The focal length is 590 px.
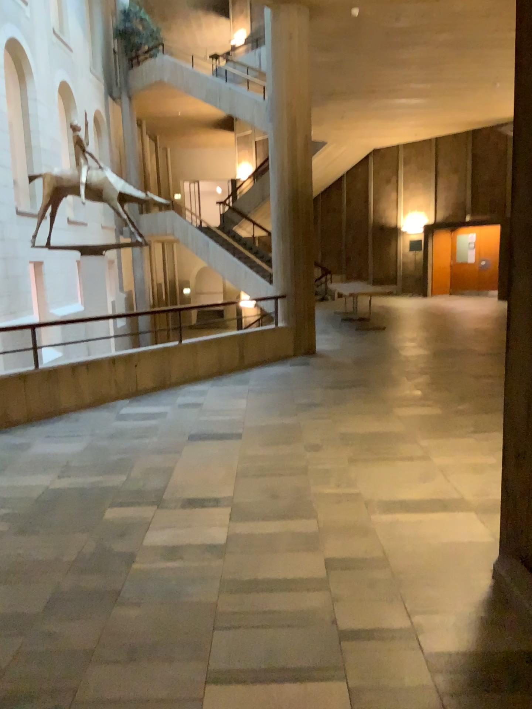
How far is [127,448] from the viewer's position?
4.68 metres

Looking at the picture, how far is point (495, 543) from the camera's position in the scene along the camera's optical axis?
296cm

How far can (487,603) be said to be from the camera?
2.50 meters

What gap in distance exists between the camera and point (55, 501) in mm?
3707

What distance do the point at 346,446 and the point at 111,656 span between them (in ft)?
8.78

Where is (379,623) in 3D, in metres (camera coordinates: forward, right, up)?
(2.41, 0.46, -1.10)

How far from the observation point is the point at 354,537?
3127 mm

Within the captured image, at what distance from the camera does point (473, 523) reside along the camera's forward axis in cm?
324

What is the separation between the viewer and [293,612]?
249 centimetres

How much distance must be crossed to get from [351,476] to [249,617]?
1.67 m

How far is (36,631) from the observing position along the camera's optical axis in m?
2.42

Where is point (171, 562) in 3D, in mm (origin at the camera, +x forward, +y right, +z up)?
(2941, -475, -1047)

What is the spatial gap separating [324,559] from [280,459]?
146cm

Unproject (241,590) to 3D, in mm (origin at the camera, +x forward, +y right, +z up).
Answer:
(2668, -118, -1075)

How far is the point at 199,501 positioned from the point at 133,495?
45 cm

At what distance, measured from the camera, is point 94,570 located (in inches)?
114
